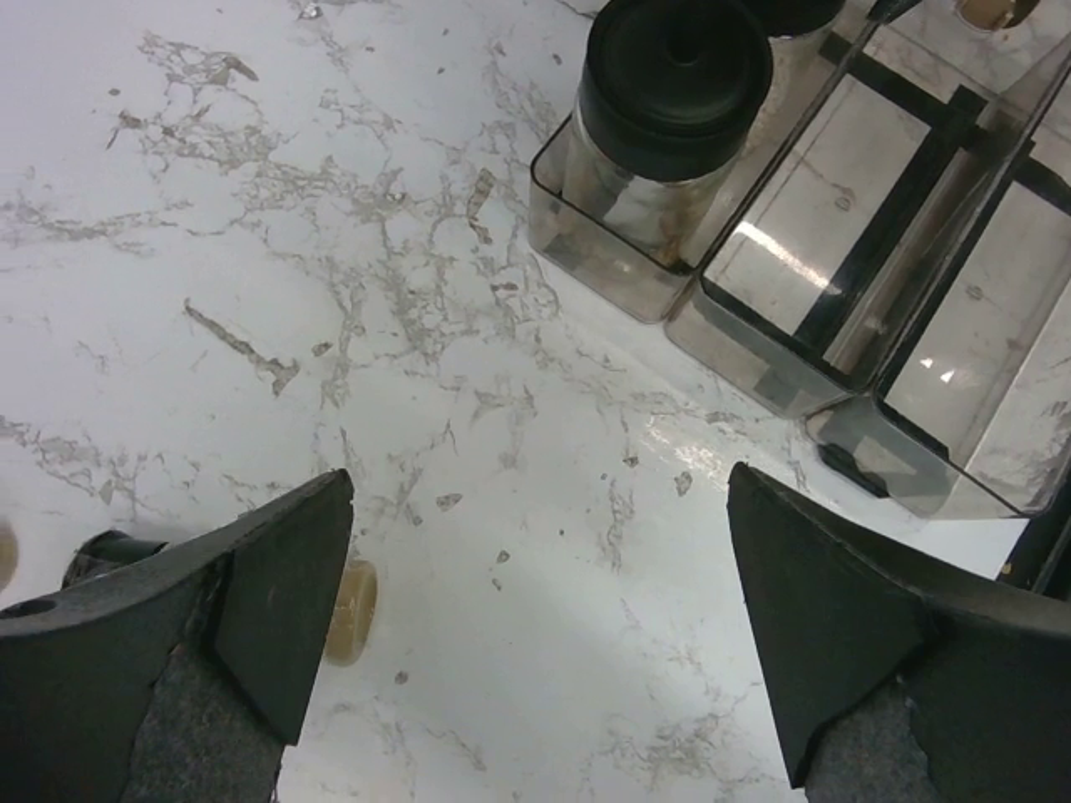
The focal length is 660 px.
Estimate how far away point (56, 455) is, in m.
0.28
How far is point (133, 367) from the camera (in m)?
0.29
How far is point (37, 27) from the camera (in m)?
0.32
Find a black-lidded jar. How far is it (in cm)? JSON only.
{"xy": [675, 84], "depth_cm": 20.6}
